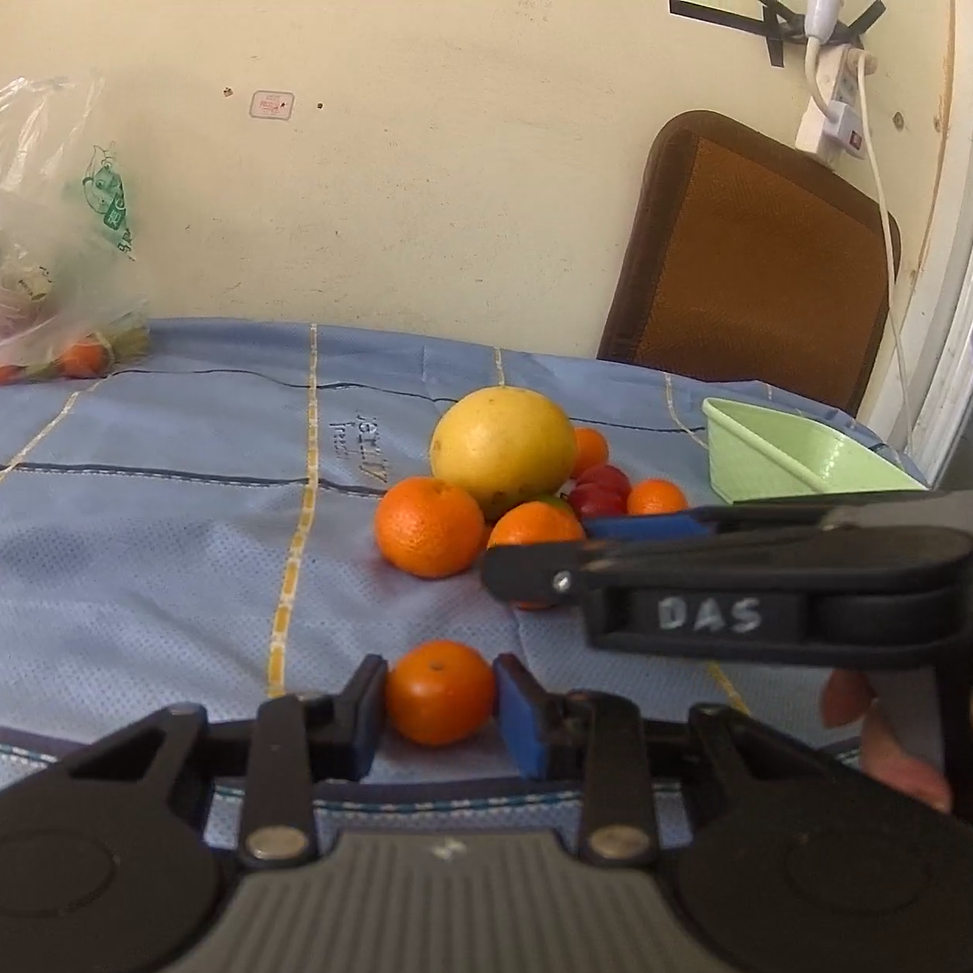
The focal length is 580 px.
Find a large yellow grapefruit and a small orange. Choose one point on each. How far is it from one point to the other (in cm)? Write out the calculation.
Large yellow grapefruit: at (502, 448), depth: about 23.5 cm
Small orange: at (440, 693), depth: about 13.6 cm
Offset in the image plane: about 7.7 cm
Depth offset = 23.5 - 13.6 = 9.9 cm
Straight-line distance = sqrt(offset in the image plane^2 + depth offset^2) = sqrt(7.7^2 + 9.9^2) = 12.5 cm
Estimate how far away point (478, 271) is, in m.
0.47
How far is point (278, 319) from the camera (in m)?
0.46
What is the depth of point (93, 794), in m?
0.06
